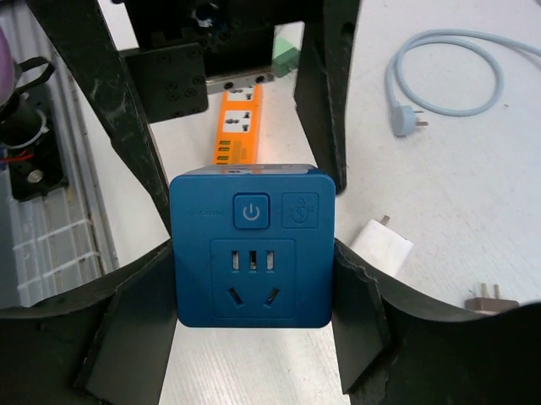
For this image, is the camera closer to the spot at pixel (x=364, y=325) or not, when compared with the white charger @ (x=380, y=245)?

yes

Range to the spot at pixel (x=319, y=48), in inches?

6.2 in

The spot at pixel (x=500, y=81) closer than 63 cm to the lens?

yes

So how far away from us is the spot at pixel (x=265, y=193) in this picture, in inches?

4.6 in

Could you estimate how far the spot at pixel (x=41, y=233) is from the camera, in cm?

40.6 cm

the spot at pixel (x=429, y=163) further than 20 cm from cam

yes

